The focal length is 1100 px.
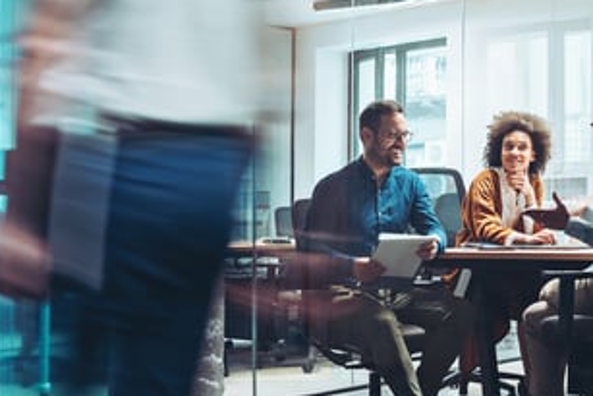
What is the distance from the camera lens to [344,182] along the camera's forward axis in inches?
142

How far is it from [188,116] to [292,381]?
2.07 meters

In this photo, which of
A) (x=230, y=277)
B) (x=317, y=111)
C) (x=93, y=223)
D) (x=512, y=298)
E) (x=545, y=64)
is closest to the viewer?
(x=93, y=223)

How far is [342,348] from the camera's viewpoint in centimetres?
400

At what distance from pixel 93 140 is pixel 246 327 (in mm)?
1192

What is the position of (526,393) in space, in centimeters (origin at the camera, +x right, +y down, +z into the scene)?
(98, 84, 463)

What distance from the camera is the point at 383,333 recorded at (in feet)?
13.4

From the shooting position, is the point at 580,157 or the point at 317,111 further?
the point at 580,157

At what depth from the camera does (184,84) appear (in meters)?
1.54

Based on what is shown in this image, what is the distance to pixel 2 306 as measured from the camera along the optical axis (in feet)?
10.3

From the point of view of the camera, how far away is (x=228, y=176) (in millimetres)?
1544

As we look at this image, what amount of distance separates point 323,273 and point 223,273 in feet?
7.90

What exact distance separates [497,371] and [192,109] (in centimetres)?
352

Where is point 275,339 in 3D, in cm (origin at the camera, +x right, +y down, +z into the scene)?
(-5, 37, 289)

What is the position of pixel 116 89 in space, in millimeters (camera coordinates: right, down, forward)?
(-242, -147, 1541)

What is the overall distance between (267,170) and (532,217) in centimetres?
207

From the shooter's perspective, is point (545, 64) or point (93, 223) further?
point (545, 64)

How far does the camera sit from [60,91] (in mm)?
1582

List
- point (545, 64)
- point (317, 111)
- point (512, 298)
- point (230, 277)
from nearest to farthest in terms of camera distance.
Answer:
1. point (230, 277)
2. point (317, 111)
3. point (512, 298)
4. point (545, 64)

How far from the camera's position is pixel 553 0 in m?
6.15

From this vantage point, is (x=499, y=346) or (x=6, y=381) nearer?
(x=6, y=381)

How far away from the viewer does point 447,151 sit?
4418 mm

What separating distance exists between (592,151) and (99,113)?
3992mm
